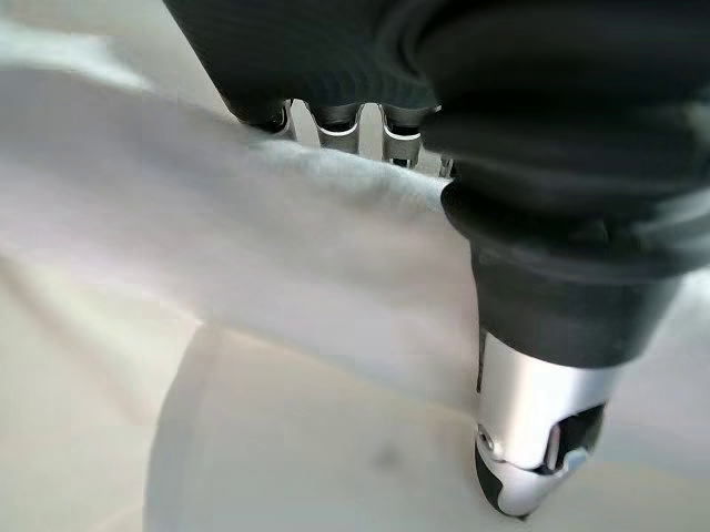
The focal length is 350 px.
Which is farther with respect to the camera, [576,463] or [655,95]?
[576,463]

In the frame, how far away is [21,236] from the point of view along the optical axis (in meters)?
0.11

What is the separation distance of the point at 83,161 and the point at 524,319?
130 mm

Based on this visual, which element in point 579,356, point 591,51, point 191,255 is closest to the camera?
point 591,51

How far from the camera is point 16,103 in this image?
106mm

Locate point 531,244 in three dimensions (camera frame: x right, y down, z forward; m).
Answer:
(0.024, -0.006, 0.051)

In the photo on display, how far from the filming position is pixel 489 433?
79 mm

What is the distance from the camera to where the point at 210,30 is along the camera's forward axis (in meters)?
0.07

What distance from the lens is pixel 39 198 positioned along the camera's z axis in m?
0.11

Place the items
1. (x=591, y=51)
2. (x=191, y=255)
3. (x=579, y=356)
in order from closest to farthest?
(x=591, y=51) → (x=579, y=356) → (x=191, y=255)

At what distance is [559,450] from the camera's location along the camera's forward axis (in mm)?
71

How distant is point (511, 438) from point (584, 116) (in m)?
0.06

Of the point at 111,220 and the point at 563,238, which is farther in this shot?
the point at 111,220

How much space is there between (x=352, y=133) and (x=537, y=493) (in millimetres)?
107

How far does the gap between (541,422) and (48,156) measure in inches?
6.03

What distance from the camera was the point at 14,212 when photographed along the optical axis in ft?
0.36

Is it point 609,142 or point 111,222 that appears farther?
point 111,222

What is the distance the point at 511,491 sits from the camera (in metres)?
0.08

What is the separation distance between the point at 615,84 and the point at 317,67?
0.171 feet

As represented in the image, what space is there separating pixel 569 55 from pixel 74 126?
13.2 centimetres

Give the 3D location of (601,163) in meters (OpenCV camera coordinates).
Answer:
(0.029, -0.015, 0.043)

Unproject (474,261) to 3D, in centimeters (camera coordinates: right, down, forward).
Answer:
(2.0, -0.5, 6.7)

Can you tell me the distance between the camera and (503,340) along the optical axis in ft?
0.22
